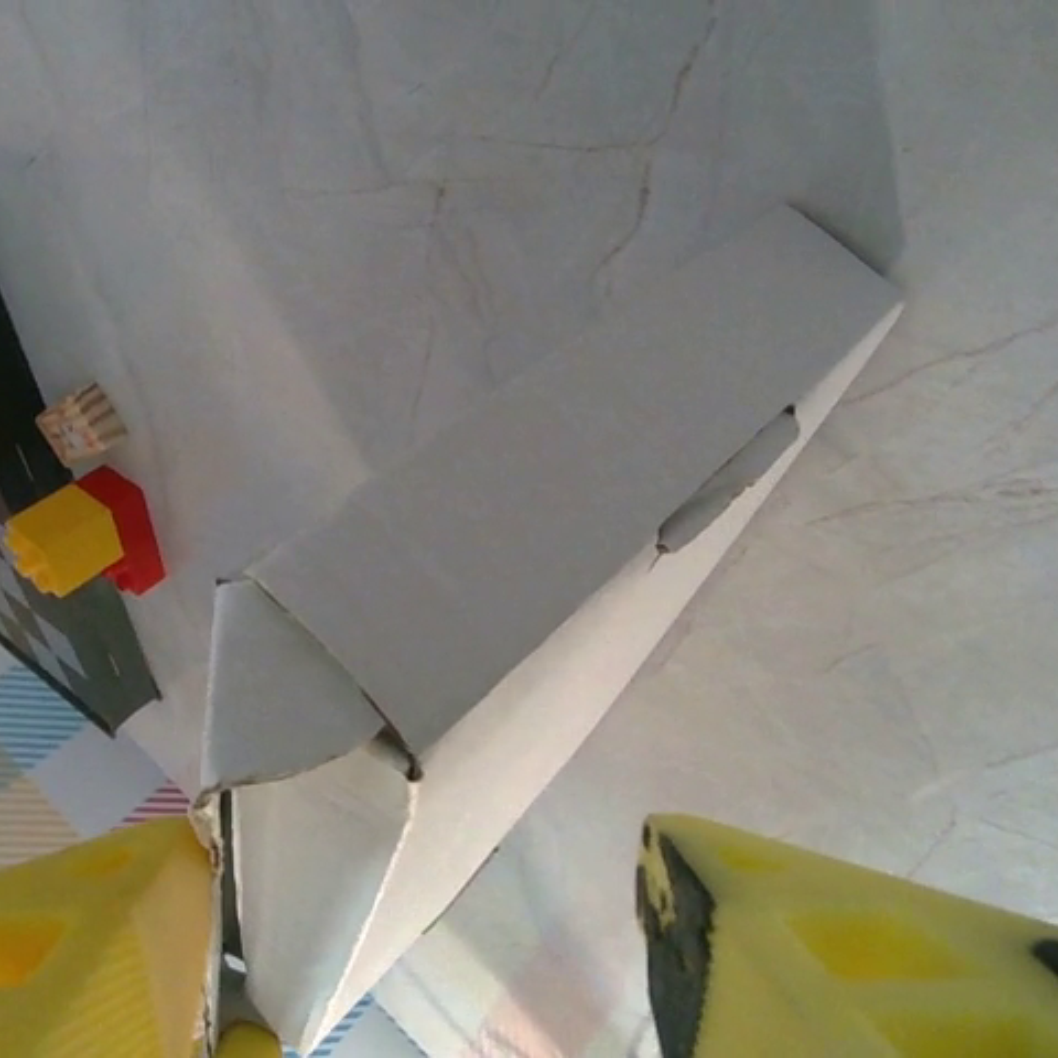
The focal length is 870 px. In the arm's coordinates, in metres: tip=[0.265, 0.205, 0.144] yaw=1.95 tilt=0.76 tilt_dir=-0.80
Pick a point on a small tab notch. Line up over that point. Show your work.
Small tab notch: at (728, 472)
Spot straight below the gripper: (866, 366)
Error right in the picture: about -0.001 m
Error up in the picture: about 0.012 m, after correcting for the viewing angle (in raw pixels, the point is below the landing spot)
Picture right, in the arm's axes = (cos(yaw), sin(yaw)) = (cos(1.95), sin(1.95)) = (-0.370, 0.929)
Picture up, in the arm's axes = (-sin(yaw), cos(yaw)) = (-0.929, -0.370)
Move = error right * picture right + error up * picture up = -0.001 * (-0.370, 0.929) + 0.012 * (-0.929, -0.370) = (-0.011, -0.005) m
Target = tip + move = (0.265, 0.205) + (-0.011, -0.005) = (0.254, 0.200) m
Distance to move = sqrt((-0.011)^2 + (-0.005)^2) = 0.012 m
Lined up to begin with (within 0.02 m)? 0.012 < 0.02, so yes
